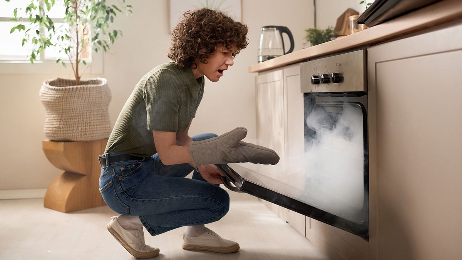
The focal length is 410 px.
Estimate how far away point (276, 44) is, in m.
2.746
